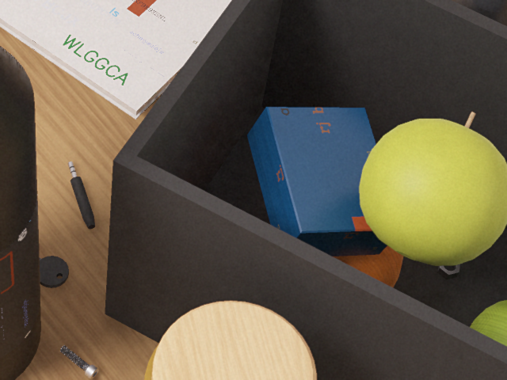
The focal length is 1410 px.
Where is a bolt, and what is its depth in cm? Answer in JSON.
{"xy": [80, 362], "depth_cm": 84.4}
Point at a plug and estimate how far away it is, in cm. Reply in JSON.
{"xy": [81, 198], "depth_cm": 90.4}
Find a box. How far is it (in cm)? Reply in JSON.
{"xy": [315, 175], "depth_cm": 79.1}
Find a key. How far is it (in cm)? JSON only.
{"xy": [52, 271], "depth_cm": 87.7}
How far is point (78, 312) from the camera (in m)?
0.868
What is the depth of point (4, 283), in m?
0.736
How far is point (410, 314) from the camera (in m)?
0.699
